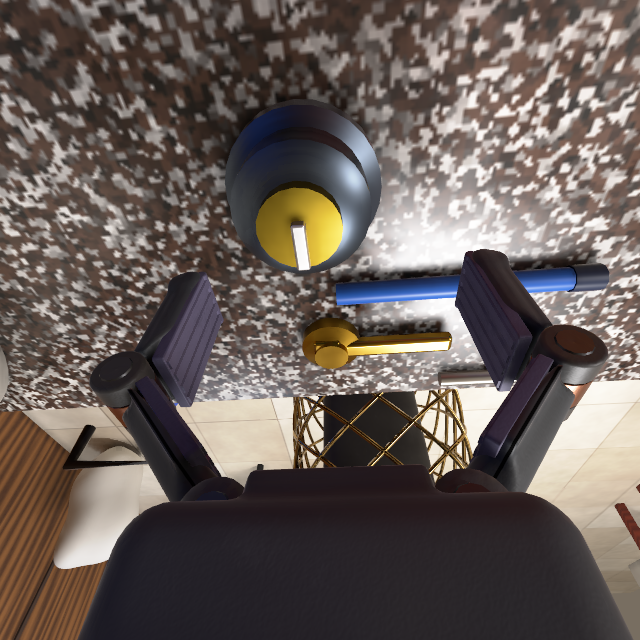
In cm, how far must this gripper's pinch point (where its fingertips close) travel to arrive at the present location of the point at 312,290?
6.3

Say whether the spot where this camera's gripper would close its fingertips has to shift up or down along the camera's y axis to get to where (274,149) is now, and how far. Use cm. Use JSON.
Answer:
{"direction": "up", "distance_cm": 4.3}

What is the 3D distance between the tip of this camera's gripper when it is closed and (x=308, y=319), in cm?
7.8

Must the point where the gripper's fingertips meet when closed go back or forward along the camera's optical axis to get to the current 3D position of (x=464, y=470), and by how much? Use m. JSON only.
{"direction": "back", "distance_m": 0.068}

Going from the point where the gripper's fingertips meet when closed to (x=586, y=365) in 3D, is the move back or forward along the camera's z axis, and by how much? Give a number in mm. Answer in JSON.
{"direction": "back", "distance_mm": 53}

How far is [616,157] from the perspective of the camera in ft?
0.490

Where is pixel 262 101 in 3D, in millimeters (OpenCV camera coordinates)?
(-22, -85, 137)

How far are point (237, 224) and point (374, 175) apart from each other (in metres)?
0.057

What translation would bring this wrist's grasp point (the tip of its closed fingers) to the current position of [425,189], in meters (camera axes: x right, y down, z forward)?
(0.042, -0.047, 0.023)

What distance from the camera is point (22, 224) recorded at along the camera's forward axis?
17.2cm

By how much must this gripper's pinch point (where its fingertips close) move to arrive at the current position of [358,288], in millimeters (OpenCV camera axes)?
(15, -4, 49)

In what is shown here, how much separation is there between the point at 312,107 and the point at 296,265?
0.055 meters

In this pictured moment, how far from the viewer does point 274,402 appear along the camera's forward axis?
178.1cm

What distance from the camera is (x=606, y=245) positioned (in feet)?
0.581

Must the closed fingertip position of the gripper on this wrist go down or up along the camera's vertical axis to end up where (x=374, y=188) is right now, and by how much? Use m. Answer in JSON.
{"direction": "up", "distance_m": 0.041}

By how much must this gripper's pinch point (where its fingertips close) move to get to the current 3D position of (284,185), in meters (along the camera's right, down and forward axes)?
(-0.017, -0.032, -0.021)

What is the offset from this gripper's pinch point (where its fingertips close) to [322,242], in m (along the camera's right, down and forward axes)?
(-0.005, -0.015, -0.011)

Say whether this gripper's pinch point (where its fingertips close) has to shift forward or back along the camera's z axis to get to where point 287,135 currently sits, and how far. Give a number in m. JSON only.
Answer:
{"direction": "back", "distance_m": 0.018}

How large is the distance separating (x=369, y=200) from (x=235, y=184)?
47 millimetres

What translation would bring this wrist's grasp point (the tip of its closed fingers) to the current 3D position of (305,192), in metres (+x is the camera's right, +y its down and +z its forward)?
(-0.010, -0.029, -0.023)
